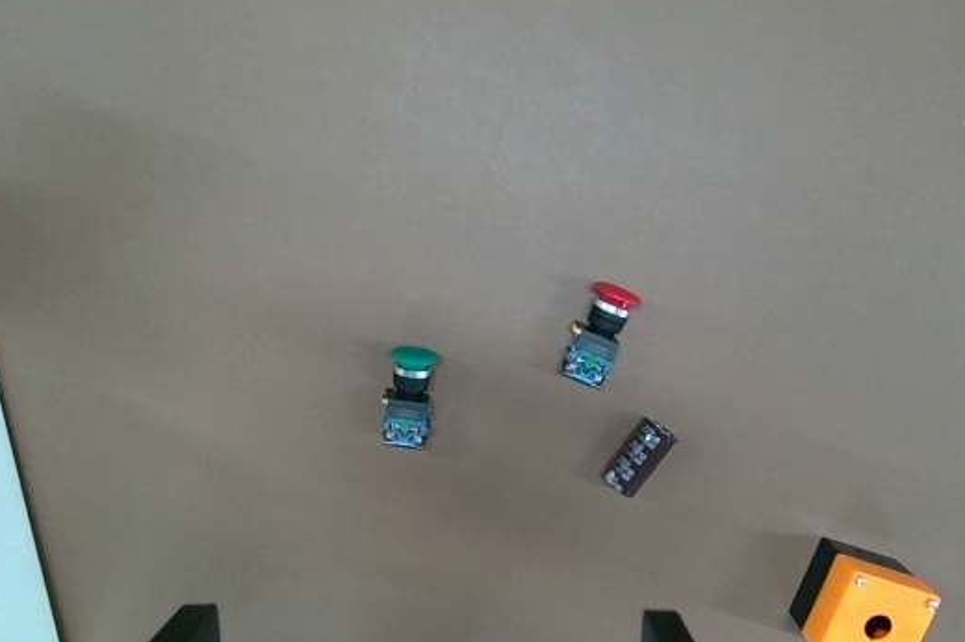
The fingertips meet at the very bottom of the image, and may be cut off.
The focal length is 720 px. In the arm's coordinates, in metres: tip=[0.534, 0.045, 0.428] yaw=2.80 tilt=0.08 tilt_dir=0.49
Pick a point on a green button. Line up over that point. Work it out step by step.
Green button: pixel (409, 355)
Where the gripper would land: (494, 348)
Error right in the picture ~ -0.067 m
Error up in the picture ~ -0.003 m
Picture right, in the arm's axes = (cos(yaw), sin(yaw)) = (cos(2.80), sin(2.80)) = (-0.942, 0.335)
Picture up, in the arm's axes = (-sin(yaw), cos(yaw)) = (-0.335, -0.942)
Move = error right * picture right + error up * picture up = -0.067 * (-0.942, 0.335) + (-0.003) * (-0.335, -0.942) = (0.064, -0.020) m
Target = tip + move = (0.534, 0.045) + (0.064, -0.020) = (0.598, 0.025) m
Distance to move = sqrt(0.064**2 + (-0.020)**2) = 0.067 m
Lined up before moving (within 0.02 m)? 0.067 >= 0.02, so no
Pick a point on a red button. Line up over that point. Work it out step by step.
Red button: pixel (611, 294)
Where the gripper would land: (494, 348)
Error right in the picture ~ 0.091 m
Error up in the picture ~ 0.046 m
Picture right, in the arm's axes = (cos(yaw), sin(yaw)) = (cos(2.80), sin(2.80)) = (-0.942, 0.335)
Picture up, in the arm's axes = (-sin(yaw), cos(yaw)) = (-0.335, -0.942)
Move = error right * picture right + error up * picture up = 0.091 * (-0.942, 0.335) + 0.046 * (-0.335, -0.942) = (-0.101, -0.013) m
Target = tip + move = (0.534, 0.045) + (-0.101, -0.013) = (0.433, 0.032) m
Distance to move = sqrt((-0.101)**2 + (-0.013)**2) = 0.102 m
Lined up before moving (within 0.02 m)? 0.102 >= 0.02, so no
